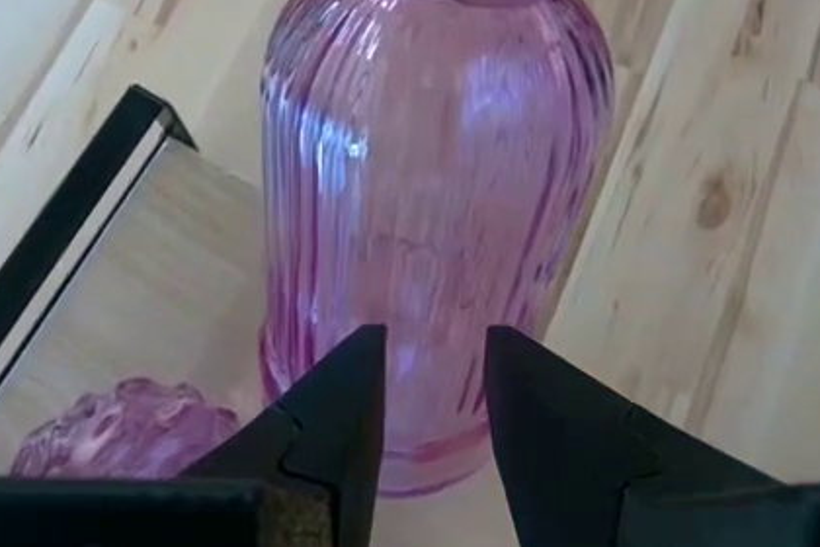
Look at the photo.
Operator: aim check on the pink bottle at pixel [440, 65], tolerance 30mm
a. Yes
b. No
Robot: b. No
